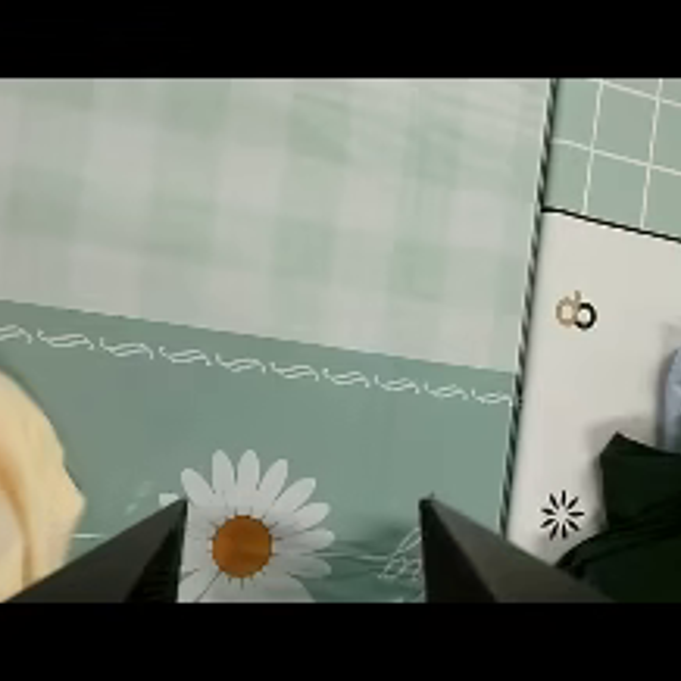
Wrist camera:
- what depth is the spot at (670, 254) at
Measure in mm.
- 554 millimetres
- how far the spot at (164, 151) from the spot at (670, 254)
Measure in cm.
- 37.3 centimetres
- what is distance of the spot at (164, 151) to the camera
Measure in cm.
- 44.9 centimetres
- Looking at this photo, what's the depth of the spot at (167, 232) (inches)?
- 17.6 inches
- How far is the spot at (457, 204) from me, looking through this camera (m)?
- 0.510 metres
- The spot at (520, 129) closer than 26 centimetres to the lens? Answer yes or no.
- no
